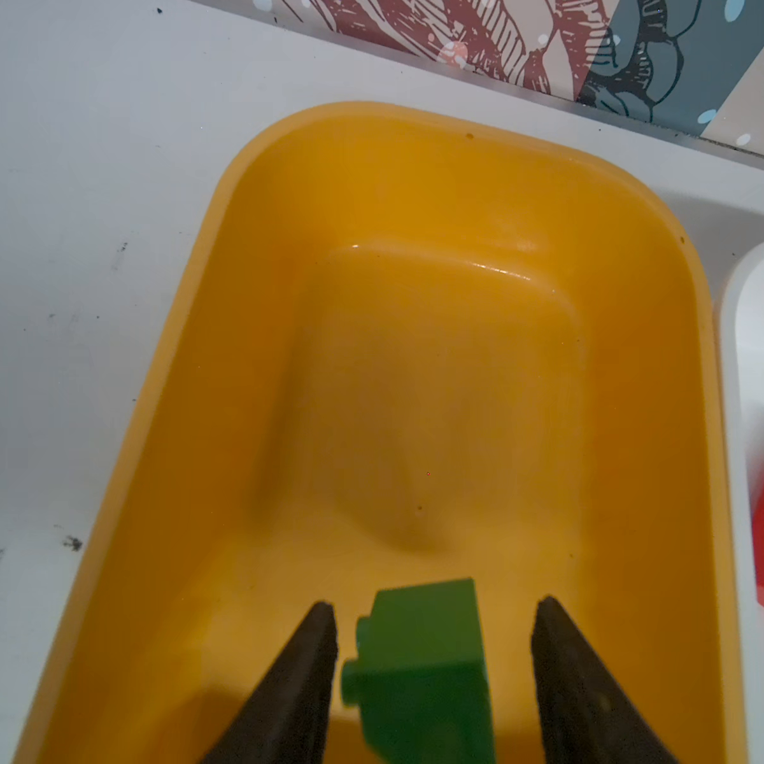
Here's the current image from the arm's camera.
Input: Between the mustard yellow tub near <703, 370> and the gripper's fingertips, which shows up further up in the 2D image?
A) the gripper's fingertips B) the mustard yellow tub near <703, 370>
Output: B
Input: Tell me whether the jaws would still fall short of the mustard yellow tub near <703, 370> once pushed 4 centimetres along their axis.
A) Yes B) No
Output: A
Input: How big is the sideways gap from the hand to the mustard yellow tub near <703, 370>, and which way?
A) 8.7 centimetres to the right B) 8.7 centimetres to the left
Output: A
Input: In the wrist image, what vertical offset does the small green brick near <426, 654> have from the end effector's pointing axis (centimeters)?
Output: 0.1 centimetres down
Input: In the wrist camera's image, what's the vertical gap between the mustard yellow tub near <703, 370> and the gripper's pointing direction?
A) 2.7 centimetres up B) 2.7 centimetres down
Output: A
